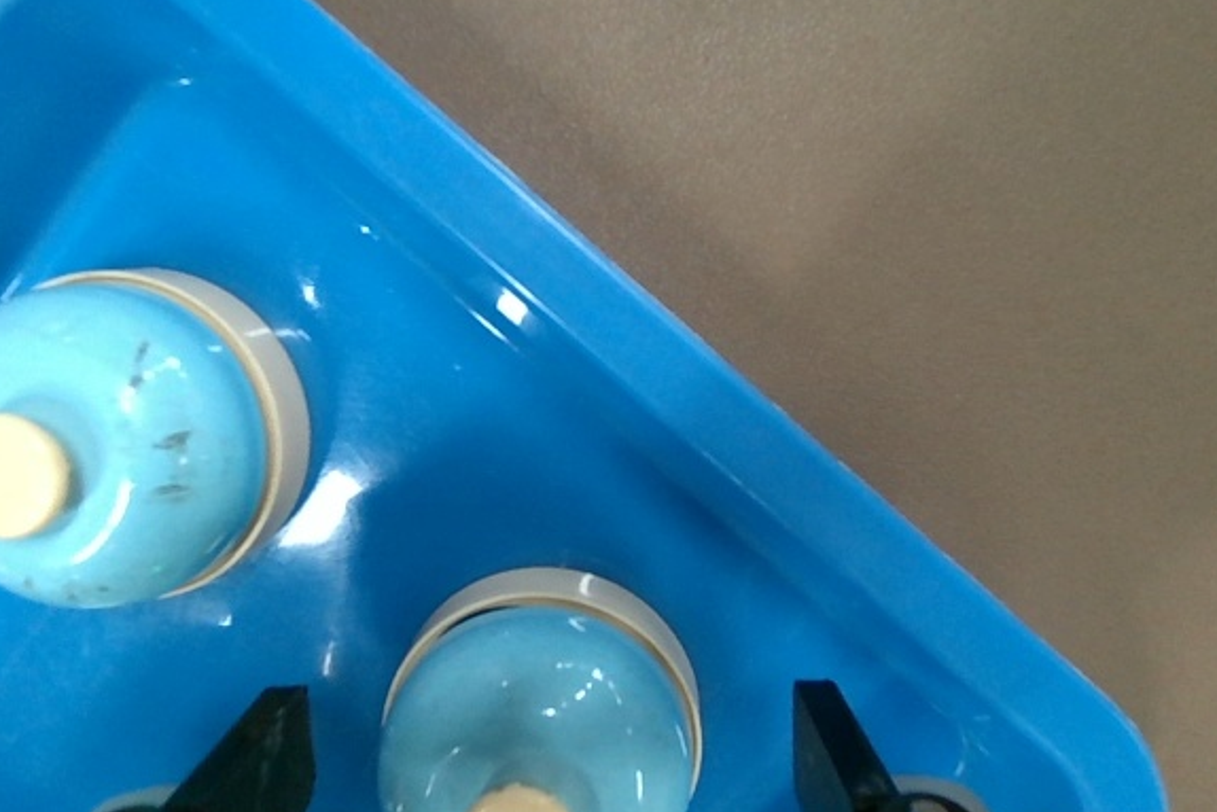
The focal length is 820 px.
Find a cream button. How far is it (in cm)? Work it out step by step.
Location: (3, 471)
Opposite edges: (3, 414), (3, 537)
Apparent span = 537 − 414 = 123 px
Real span ≈ 1.9 cm
Depth = focal length × real span ÷ apparent span = 820 × 1.9 ÷ 123 = 12.7 cm
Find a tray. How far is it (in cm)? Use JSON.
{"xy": [140, 100], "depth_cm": 15.7}
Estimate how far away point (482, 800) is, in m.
0.14
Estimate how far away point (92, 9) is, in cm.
13.5
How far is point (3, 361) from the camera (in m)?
0.13
